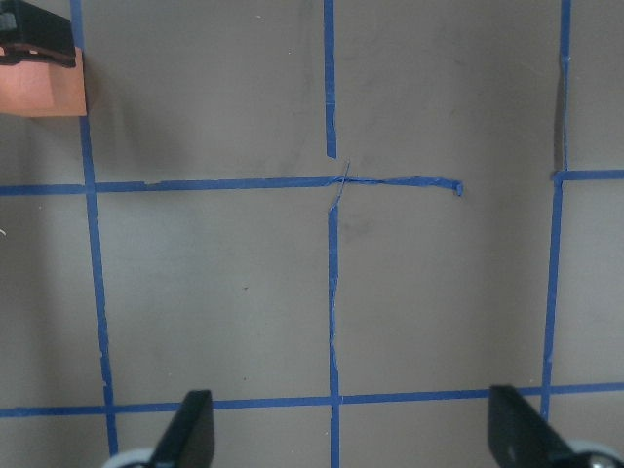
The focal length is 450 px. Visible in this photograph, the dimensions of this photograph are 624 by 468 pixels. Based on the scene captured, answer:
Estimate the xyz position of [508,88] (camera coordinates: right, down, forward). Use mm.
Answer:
(198, -150, 459)

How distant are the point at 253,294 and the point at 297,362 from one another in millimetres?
89

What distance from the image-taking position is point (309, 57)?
1.467 ft

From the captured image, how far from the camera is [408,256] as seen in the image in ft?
1.58

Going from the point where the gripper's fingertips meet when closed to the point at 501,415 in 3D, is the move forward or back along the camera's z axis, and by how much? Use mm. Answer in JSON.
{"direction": "back", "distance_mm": 26}

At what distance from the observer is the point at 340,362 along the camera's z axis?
0.49m

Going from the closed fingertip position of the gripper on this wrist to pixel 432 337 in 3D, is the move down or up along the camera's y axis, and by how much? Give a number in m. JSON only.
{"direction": "down", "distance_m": 0.054}

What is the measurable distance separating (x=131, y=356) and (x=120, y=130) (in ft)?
0.78

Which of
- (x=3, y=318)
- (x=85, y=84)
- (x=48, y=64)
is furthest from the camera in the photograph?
(x=3, y=318)

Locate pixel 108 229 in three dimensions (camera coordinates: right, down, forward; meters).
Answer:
(-0.210, -0.006, 0.465)

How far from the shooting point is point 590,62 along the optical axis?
0.46 metres

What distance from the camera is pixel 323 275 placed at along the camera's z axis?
48.0 centimetres

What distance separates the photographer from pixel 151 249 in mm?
470

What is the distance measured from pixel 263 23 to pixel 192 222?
0.21 m

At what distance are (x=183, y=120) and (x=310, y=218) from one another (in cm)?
16.1

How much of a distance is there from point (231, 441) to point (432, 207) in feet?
1.11

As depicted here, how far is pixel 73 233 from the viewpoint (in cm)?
46.4

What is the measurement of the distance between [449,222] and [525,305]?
0.13 metres

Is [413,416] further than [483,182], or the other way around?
[413,416]

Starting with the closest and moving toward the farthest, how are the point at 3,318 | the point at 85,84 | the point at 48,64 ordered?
the point at 48,64
the point at 85,84
the point at 3,318

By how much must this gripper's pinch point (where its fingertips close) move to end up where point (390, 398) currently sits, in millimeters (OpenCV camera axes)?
(74, 123, 343)

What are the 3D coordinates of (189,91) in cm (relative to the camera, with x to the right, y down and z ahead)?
(-12.2, -14.3, 44.8)

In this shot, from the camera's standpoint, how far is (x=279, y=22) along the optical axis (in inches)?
17.38

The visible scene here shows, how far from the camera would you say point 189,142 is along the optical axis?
45.5 cm

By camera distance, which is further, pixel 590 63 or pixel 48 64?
pixel 590 63

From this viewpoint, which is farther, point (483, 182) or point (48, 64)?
point (483, 182)

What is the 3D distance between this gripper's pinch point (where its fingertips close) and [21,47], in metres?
0.33
